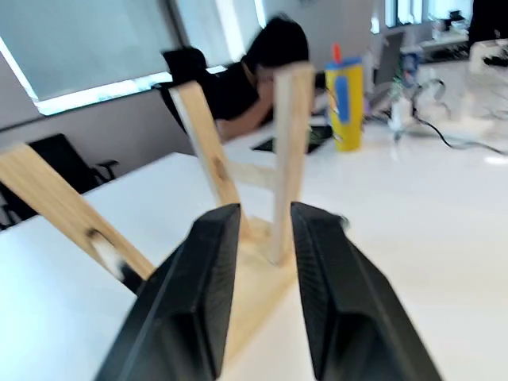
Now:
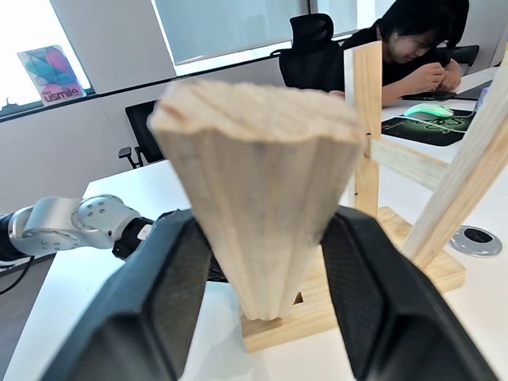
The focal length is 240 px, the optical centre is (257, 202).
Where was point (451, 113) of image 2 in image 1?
[311, 129]
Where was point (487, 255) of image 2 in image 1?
hidden
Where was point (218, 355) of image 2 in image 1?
out of view
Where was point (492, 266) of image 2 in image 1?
hidden
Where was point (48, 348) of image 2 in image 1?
out of view
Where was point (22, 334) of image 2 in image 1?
out of view
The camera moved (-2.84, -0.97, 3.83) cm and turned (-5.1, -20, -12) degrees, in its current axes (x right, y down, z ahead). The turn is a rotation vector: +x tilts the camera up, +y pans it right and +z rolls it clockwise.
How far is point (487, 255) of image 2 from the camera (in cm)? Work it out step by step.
Same point in image 1: hidden, so can't triangulate
Depth by eye ≈ 28.0 cm
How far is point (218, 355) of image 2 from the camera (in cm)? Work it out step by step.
Same point in image 1: out of view, so can't triangulate
Depth by eye ≈ 24.6 cm
